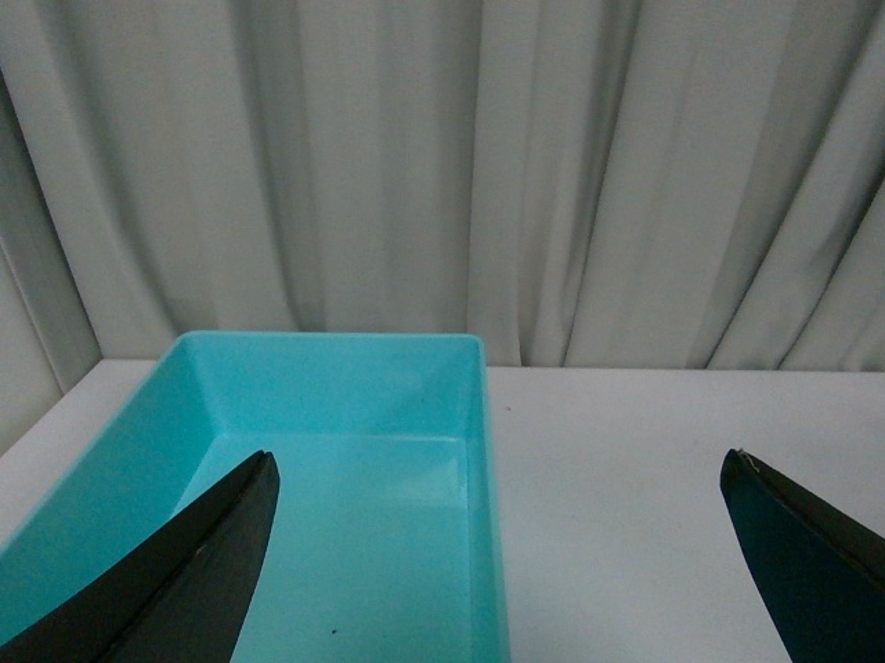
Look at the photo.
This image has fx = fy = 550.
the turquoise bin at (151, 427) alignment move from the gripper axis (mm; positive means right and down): (-217, 182)
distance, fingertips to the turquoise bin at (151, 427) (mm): 366
